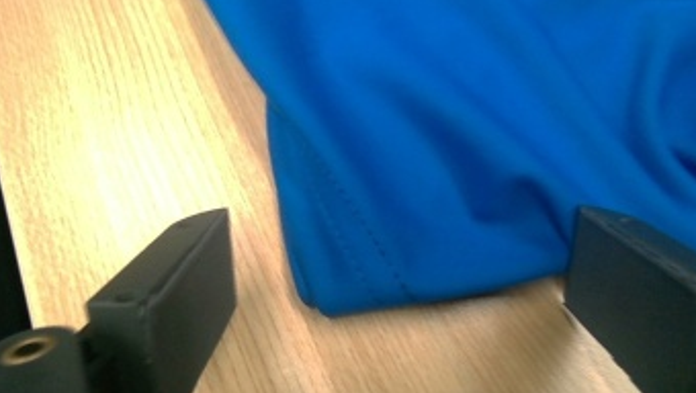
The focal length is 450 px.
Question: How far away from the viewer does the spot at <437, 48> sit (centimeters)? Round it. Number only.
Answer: 12

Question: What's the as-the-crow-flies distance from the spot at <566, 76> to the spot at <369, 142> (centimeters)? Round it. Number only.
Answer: 6

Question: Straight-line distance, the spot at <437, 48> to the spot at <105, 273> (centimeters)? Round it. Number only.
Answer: 10

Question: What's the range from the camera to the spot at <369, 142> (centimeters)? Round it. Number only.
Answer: 11

